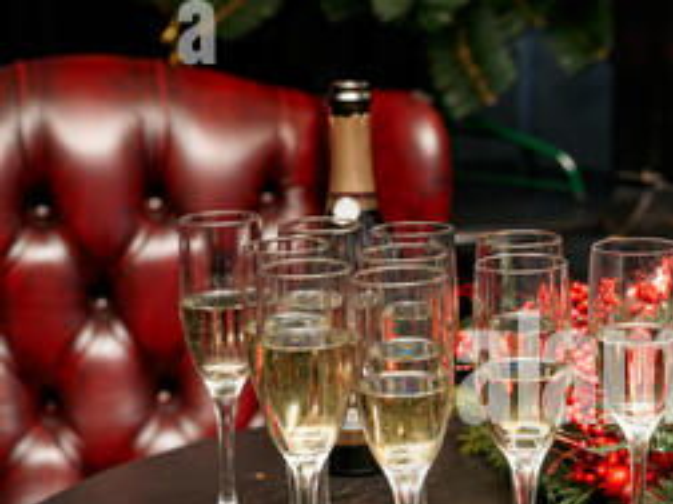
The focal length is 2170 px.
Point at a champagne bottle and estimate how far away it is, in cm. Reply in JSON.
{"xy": [351, 209], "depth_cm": 154.5}
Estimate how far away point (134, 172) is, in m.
1.939
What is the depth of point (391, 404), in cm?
118.4
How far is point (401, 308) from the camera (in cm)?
118.1
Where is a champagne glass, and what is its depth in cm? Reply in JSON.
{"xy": [404, 441], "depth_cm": 119.5}
